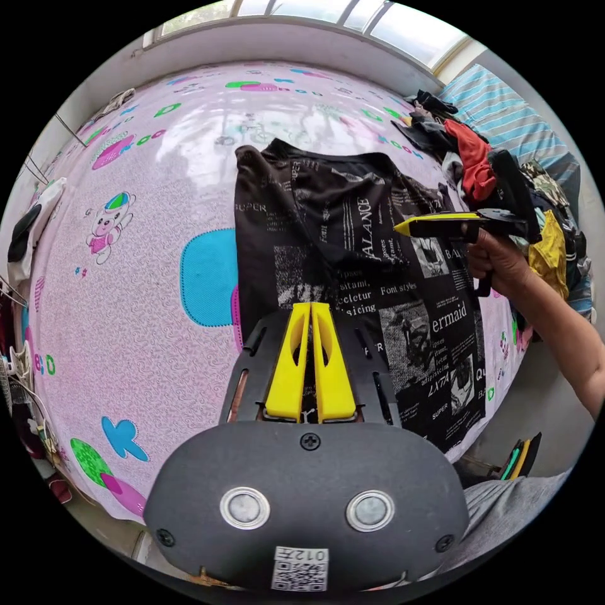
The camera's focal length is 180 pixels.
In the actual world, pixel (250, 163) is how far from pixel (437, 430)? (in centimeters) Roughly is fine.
About 55 centimeters apart.
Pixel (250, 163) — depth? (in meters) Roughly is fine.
Close to 0.20 meters.
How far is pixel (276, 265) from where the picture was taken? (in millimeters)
It's roughly 200 millimeters from the lens.
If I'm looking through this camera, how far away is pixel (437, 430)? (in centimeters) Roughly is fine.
23 centimeters or so.
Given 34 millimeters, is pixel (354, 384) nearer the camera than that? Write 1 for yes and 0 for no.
0
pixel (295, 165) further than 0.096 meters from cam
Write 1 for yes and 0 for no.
1
